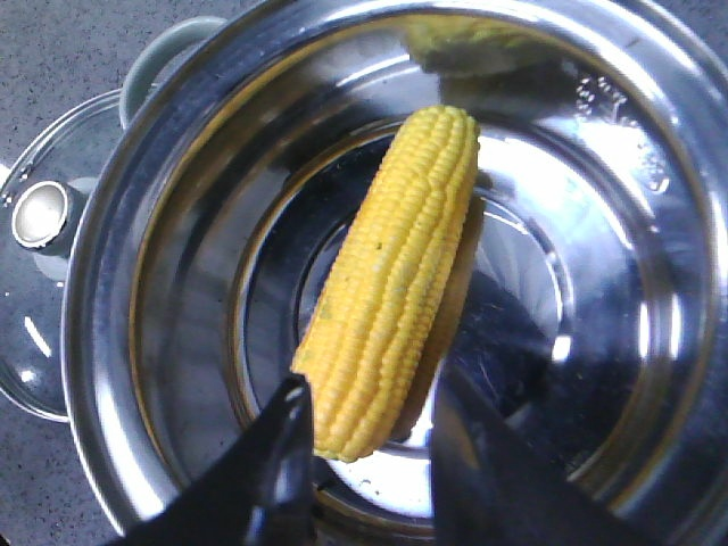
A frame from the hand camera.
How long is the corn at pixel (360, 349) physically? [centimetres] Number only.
14.5
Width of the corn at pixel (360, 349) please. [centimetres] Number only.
4.4
